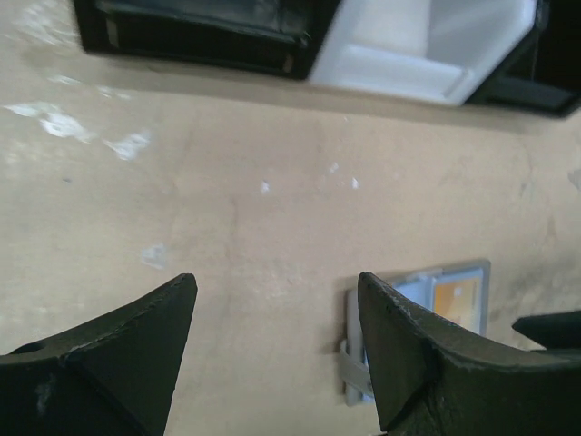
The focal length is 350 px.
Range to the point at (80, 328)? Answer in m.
Somewhere near 0.09 metres.
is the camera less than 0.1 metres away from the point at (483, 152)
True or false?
False
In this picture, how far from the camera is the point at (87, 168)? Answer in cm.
I'd estimate 20 centimetres.
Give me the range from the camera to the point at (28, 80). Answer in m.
Close to 0.19 metres.
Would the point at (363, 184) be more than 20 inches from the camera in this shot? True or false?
False
